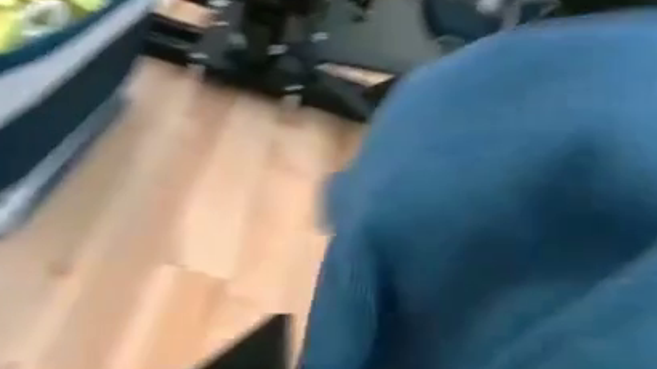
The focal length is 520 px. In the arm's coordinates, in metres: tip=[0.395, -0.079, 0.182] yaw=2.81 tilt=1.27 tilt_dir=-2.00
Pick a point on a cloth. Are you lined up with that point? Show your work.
Cloth: pixel (561, 275)
Spot straight below the gripper: (388, 339)
Error right in the picture ≈ 0.013 m
Error up in the picture ≈ -0.016 m (measured parallel to the ground, though from here the point appears above the landing spot)
Picture right, in the arm's axes = (cos(yaw), sin(yaw)) = (cos(2.81), sin(2.81)) = (-0.946, 0.326)
Picture up, in the arm's axes = (-sin(yaw), cos(yaw)) = (-0.326, -0.946)
Move = error right · picture right + error up · picture up = 0.013 · (-0.946, 0.326) + (-0.016) · (-0.326, -0.946) = (-0.007, 0.019) m
Goal = tip + move = (0.395, -0.079) + (-0.007, 0.019) = (0.388, -0.060) m
Length of the move = √((-0.007)² + 0.019²) = 0.02025 m
Lined up (within 0.02 m)? 0.02025 ≥ 0.02, so no
